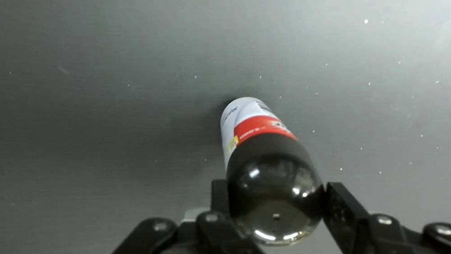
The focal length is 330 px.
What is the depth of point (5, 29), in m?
0.313
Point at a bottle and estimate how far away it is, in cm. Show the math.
Location: (273, 181)
Endpoints: (226, 175), (312, 165)
Size in pixels = sqrt((312 - 226)^2 + (175 - 165)^2) = 87 px
Real size ≈ 4.4 cm
Distance from the camera = focal length * real size / size in pixels = 330 * 4.4 / 87 = 16.7 cm
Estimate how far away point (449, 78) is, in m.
0.340
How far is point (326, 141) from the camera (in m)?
0.361
